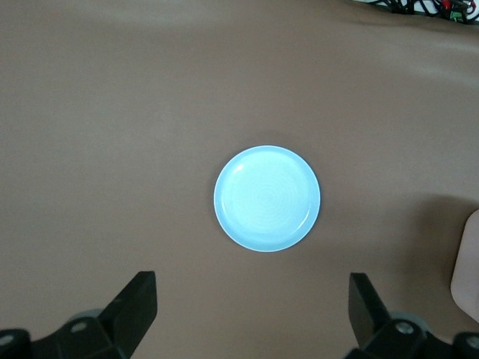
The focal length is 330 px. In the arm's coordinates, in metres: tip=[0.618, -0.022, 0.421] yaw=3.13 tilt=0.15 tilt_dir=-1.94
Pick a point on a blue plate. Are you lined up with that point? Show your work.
Blue plate: pixel (267, 195)
Going straight down, the gripper lands at: (255, 215)
Gap right in the image ≈ 0.022 m
Gap up in the image ≈ 0.035 m
Image right, in the arm's axes = (cos(yaw), sin(yaw)) = (cos(3.13), sin(3.13)) = (-1.000, 0.012)
Image up, in the arm's axes = (-sin(yaw), cos(yaw)) = (-0.012, -1.000)
Move = gap right * image right + gap up * image up = 0.022 * (-1.000, 0.012) + 0.035 * (-0.012, -1.000) = (-0.022, -0.035) m
New position = tip + move = (0.618, -0.022) + (-0.022, -0.035) = (0.596, -0.057) m
Length of the move = sqrt((-0.022)^2 + (-0.035)^2) = 0.041 m
Lined up (within 0.02 m)? 0.041 >= 0.02, so no
